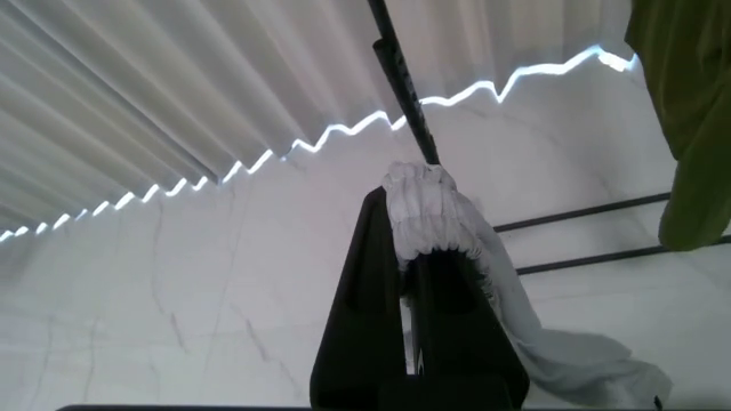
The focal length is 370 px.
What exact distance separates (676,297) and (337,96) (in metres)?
1.212

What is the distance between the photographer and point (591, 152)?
1.103 metres

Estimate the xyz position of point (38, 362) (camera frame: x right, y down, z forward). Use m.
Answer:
(-1.395, 0.665, 1.583)

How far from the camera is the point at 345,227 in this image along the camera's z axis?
4.365 ft

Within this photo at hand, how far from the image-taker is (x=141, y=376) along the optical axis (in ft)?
4.362

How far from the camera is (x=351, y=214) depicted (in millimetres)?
1348

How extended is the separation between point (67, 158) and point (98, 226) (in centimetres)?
41.7

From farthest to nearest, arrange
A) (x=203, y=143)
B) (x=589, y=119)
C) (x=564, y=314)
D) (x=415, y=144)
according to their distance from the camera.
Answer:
(x=203, y=143) > (x=415, y=144) > (x=589, y=119) > (x=564, y=314)

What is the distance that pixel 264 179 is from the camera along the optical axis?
1641 millimetres

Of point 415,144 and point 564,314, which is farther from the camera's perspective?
point 415,144

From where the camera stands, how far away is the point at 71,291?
69.01 inches

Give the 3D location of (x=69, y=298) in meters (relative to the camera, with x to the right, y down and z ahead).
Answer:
(-1.386, 0.428, 1.734)

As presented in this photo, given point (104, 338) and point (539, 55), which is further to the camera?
point (104, 338)

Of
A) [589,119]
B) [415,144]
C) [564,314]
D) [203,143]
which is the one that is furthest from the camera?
[203,143]

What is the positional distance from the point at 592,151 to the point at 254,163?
1339mm

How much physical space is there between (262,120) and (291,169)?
0.238 metres

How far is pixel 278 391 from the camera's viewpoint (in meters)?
1.102

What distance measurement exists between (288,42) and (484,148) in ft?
2.527

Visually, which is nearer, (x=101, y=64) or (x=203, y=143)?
(x=101, y=64)

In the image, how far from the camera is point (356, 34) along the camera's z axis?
1215mm

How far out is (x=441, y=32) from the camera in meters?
1.233

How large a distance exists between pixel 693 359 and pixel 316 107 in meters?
1.367

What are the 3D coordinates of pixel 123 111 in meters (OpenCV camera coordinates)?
(-0.930, -0.381, 1.432)
